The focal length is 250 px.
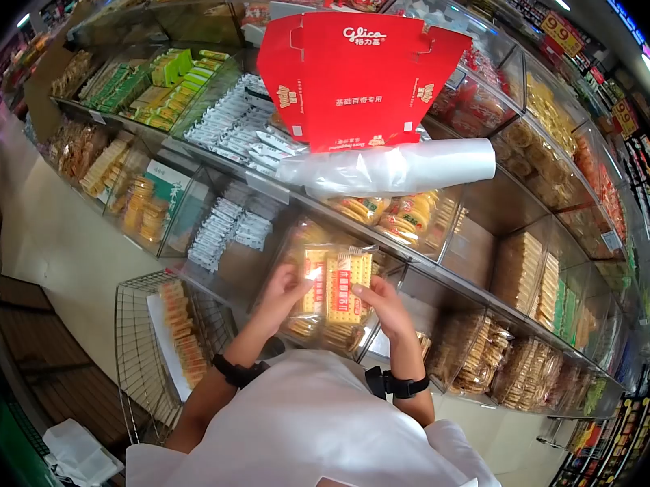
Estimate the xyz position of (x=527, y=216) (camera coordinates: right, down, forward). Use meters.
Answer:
(0.603, -0.084, 0.558)

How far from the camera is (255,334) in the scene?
0.349m

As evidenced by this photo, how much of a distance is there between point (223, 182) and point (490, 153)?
746 millimetres

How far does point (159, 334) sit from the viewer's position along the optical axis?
76.9 centimetres

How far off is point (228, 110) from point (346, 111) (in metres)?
0.309

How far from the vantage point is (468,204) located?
0.645m

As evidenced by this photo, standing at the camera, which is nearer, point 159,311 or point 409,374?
point 409,374

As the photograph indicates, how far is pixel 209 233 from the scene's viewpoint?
727mm

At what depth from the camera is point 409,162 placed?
40.2 cm

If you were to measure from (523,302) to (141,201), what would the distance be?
1.157m

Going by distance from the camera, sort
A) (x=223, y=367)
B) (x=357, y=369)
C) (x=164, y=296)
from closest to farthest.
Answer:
(x=223, y=367) < (x=357, y=369) < (x=164, y=296)

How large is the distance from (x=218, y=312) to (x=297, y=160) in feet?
2.270

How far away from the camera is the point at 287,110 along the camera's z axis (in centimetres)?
35.4

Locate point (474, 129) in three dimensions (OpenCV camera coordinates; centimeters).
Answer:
(31.6, -24.2, 42.0)

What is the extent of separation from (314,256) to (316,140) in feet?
0.655

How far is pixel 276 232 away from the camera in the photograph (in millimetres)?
802

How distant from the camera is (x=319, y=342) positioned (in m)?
0.612

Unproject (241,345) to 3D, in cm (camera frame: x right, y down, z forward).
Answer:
(-12.5, 15.3, 33.8)

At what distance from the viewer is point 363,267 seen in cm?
39.1

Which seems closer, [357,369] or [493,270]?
[357,369]

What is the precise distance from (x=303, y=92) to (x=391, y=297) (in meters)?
0.338

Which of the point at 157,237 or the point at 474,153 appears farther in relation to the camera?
the point at 157,237

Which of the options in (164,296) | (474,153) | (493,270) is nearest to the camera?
(474,153)
